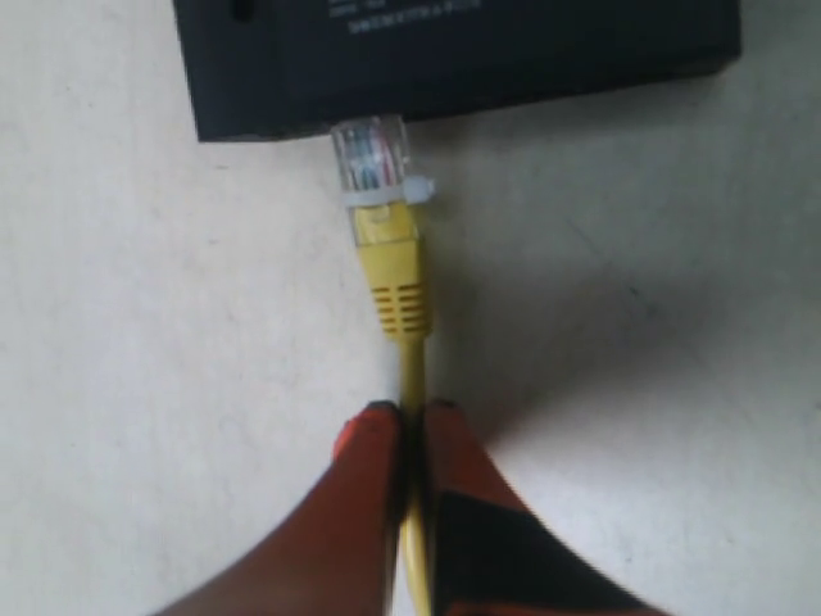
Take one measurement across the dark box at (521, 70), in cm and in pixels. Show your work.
Actual span ≈ 7.6 cm
Edges: (187, 70), (716, 70)
Span in the image = 716 - 187 = 529 px
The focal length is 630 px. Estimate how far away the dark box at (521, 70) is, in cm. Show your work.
Depth = focal length · actual span / span in the image = 630 · 7.6 / 529 = 9.1 cm
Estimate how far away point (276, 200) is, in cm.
12.7
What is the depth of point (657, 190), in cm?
10.2
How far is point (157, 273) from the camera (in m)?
0.14
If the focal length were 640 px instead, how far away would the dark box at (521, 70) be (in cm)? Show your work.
Depth = focal length · actual span / span in the image = 640 · 7.6 / 529 = 9.2 cm
